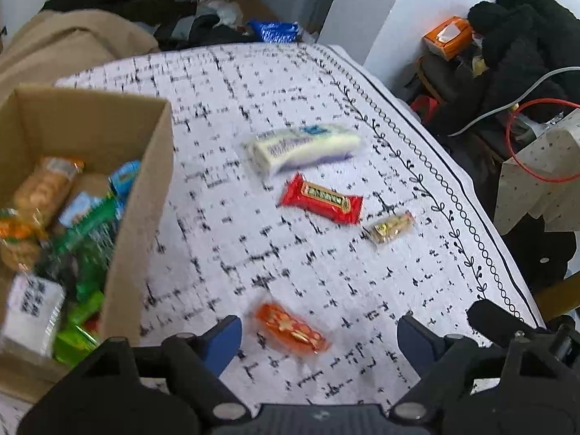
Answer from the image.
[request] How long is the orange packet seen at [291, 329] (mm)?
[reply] around 54 millimetres
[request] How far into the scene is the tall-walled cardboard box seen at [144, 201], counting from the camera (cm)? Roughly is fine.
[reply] around 17 centimetres
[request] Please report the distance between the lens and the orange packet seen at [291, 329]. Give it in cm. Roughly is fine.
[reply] around 21 centimetres
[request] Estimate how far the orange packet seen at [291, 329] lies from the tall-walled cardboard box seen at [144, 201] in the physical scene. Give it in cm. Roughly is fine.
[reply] around 13 centimetres
